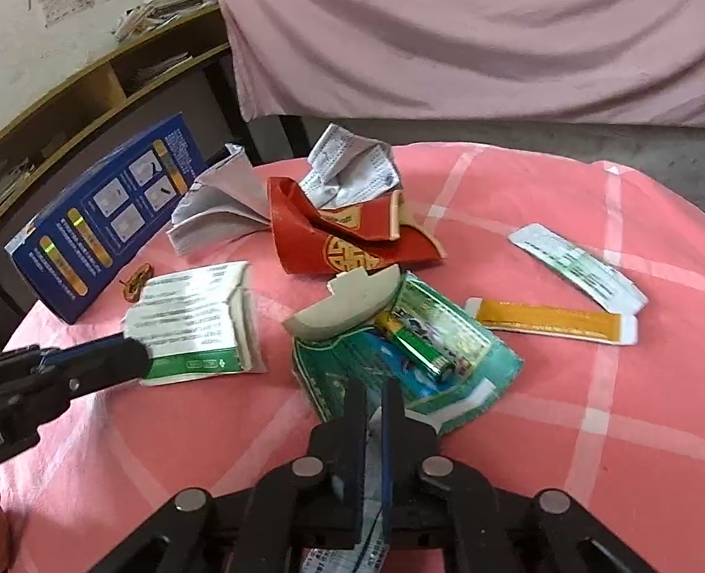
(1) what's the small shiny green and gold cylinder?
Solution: a battery
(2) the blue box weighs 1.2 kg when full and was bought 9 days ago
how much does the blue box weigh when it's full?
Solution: 1.2 kg
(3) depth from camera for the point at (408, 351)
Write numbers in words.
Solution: one hundred forty-three millimetres
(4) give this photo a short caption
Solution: robot gripper over assorted litter on a cloth
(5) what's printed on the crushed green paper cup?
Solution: the crushed paper cup is actually red, and it has a gold emblem printed on it.
